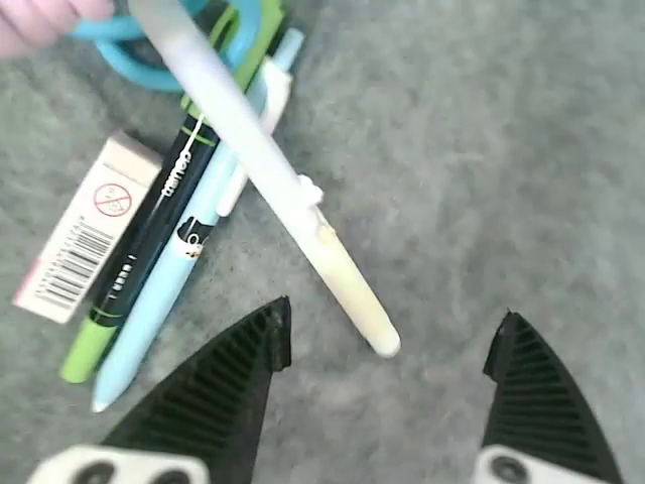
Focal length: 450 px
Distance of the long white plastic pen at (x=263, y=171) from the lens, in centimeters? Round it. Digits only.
13
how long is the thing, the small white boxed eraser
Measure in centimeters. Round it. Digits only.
6
